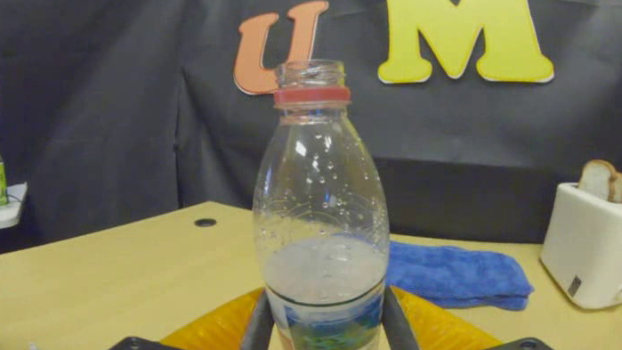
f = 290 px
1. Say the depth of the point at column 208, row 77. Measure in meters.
0.75m
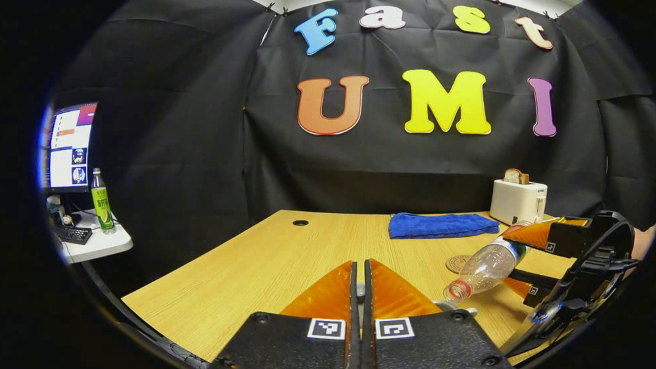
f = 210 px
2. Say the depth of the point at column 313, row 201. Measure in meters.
0.82m
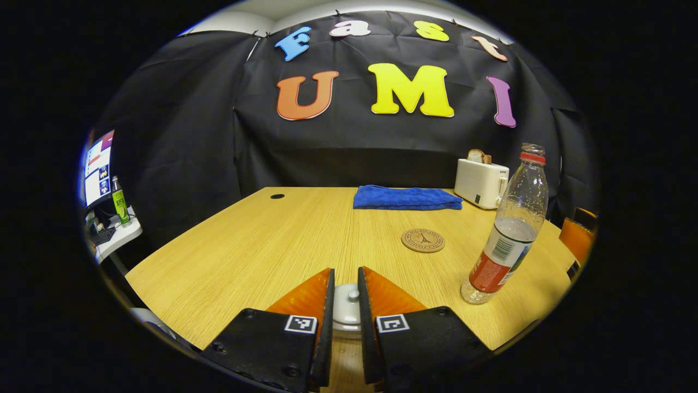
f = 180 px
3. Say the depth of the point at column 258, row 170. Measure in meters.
0.75m
